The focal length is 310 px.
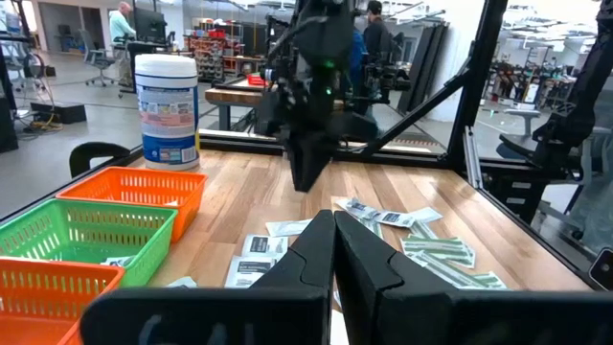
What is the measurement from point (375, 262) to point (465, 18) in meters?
4.13

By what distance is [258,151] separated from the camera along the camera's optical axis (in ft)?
2.52

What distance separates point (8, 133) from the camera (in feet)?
8.05

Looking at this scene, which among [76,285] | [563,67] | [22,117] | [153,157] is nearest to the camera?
[76,285]

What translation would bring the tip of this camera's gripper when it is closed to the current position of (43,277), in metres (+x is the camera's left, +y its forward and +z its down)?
(0.236, 0.152, 0.067)

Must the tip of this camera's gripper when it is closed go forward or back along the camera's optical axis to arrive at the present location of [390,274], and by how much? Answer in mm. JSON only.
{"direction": "back", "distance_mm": 46}

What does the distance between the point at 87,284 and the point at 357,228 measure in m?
0.28

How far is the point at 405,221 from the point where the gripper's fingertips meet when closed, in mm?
413

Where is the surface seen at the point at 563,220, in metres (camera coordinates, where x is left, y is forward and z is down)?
(-1.844, 2.222, 0.323)

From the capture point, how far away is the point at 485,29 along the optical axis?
0.64 meters

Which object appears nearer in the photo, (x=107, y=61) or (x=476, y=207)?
(x=476, y=207)

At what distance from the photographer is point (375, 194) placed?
59.3 centimetres

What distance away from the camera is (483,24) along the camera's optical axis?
635mm

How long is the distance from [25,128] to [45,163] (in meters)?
1.08

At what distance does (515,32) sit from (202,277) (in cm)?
468.6

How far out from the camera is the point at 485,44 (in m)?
0.65

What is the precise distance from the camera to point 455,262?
402 mm

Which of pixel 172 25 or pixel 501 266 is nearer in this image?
pixel 501 266

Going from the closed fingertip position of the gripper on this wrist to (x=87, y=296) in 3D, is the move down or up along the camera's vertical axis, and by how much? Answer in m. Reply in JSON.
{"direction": "down", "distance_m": 0.084}

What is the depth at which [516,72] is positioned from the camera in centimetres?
384.5

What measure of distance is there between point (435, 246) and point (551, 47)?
4.50 metres

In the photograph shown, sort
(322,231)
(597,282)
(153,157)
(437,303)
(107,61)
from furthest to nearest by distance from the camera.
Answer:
1. (107,61)
2. (153,157)
3. (597,282)
4. (322,231)
5. (437,303)

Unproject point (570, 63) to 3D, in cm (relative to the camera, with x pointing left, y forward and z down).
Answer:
(-303.7, 356.6, -130.8)

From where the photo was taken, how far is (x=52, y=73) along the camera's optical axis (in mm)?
4088

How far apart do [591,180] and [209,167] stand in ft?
8.53

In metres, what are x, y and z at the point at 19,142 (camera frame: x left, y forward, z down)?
(2.504, 2.655, -0.294)

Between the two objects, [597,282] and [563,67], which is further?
[563,67]
